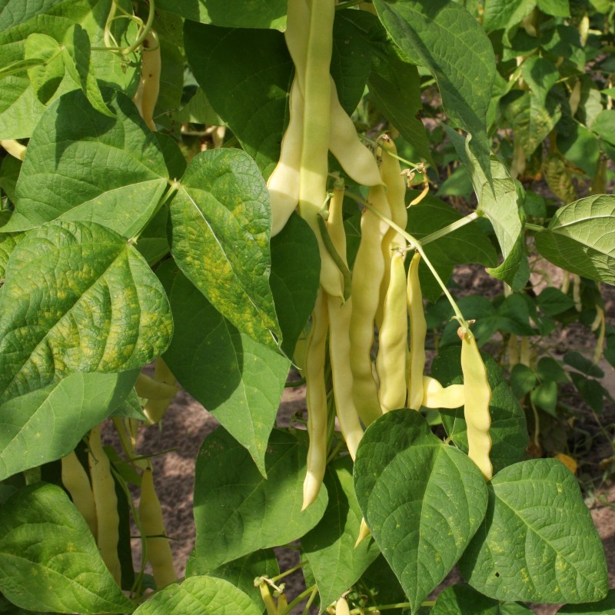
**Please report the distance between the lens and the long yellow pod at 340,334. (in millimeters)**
666 millimeters

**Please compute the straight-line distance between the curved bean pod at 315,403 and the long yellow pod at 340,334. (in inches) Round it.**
2 inches

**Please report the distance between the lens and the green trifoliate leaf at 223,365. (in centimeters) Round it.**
63 centimeters

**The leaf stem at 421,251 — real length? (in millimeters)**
105 millimeters

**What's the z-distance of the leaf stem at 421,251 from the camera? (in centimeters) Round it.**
64 centimeters

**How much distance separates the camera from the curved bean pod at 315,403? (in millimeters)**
685 millimeters

